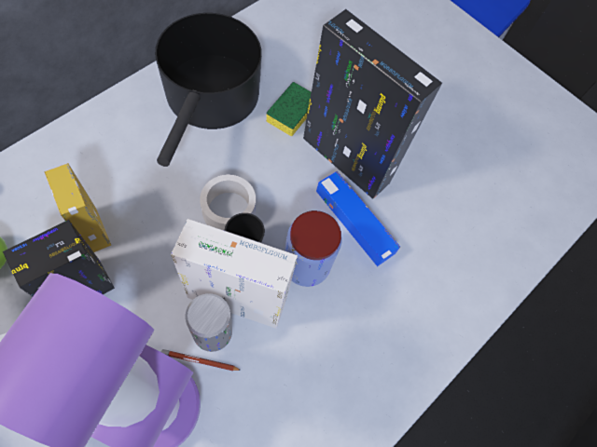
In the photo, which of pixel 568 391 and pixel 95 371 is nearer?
pixel 95 371

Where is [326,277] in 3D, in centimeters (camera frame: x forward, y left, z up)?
(90.3, -4.9, -9.7)

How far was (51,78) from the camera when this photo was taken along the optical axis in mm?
1253

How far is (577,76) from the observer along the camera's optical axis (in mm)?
1586

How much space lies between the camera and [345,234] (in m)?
0.95

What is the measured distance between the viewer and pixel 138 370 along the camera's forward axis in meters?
0.53

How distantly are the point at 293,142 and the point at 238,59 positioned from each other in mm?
231

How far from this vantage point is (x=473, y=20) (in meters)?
1.22

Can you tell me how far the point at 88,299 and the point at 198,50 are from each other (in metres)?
0.79

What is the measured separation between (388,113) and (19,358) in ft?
1.96

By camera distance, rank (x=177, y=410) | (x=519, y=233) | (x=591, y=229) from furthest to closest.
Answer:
(x=591, y=229), (x=519, y=233), (x=177, y=410)

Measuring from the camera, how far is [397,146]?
822 millimetres

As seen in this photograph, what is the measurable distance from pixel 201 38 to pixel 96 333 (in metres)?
0.80

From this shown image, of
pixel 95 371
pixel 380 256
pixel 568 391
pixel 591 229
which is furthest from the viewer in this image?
pixel 591 229

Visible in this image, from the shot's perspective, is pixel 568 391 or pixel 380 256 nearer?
pixel 380 256

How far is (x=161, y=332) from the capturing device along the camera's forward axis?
84.9 cm

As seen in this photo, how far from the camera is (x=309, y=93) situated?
3.428ft

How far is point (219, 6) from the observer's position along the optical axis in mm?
1498

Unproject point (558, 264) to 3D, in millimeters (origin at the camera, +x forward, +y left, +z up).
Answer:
(1822, -934, -146)

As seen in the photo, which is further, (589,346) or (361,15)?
(589,346)

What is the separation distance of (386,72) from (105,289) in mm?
572

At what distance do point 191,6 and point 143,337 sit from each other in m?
1.21

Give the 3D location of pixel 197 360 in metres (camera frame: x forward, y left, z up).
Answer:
(0.827, 0.165, -0.224)
